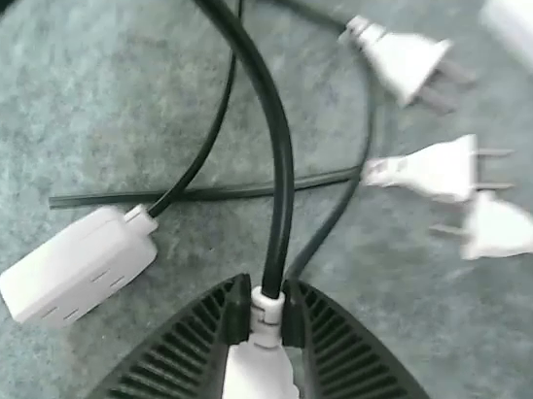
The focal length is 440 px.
The width across the socket block works out to 3.2 cm.
The white fitting sits 12.9 cm from the camera.
